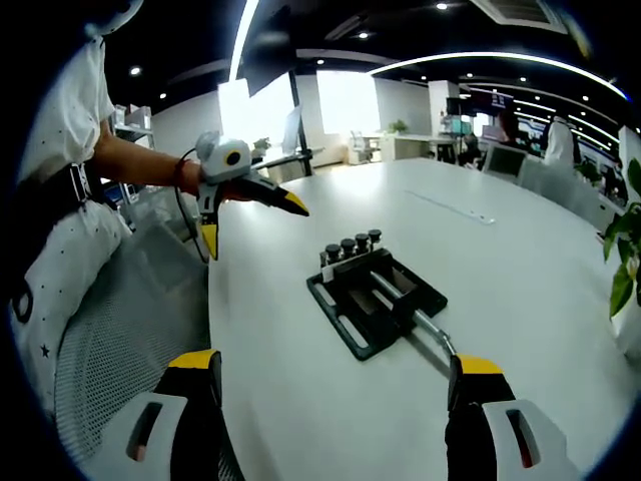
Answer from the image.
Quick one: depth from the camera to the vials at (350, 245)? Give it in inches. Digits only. 10.8
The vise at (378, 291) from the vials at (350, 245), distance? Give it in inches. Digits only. 2.7
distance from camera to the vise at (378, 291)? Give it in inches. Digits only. 9.8
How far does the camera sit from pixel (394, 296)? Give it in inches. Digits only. 8.9
